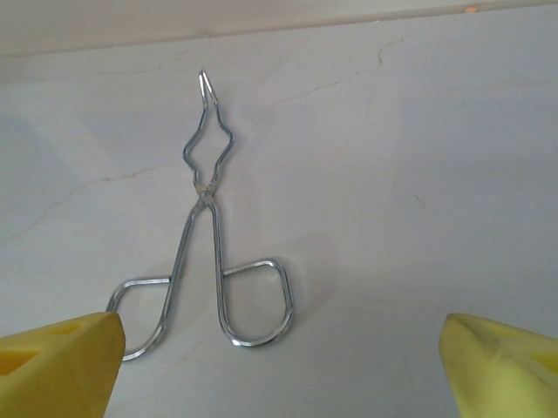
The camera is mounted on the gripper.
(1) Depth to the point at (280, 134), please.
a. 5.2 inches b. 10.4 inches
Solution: b. 10.4 inches
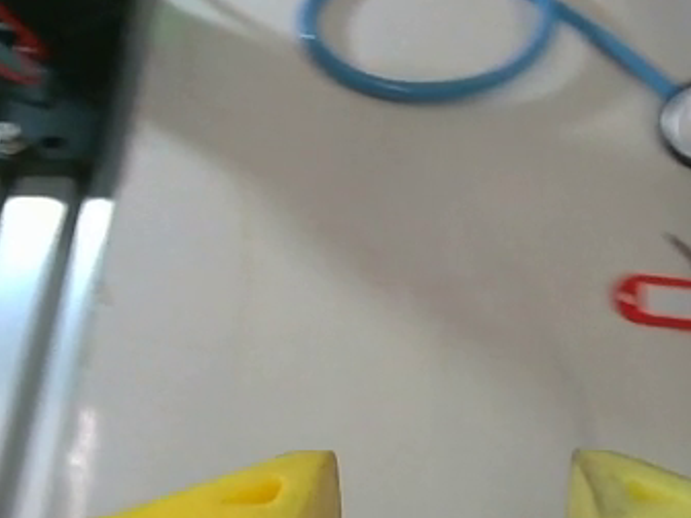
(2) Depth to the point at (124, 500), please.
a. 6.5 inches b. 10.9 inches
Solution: b. 10.9 inches
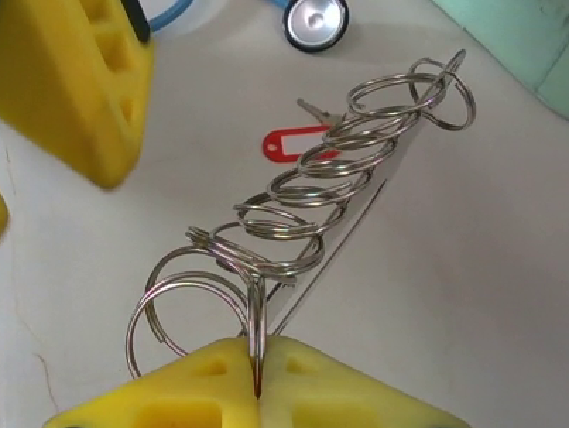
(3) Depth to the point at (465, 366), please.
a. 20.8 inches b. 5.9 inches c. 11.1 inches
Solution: c. 11.1 inches
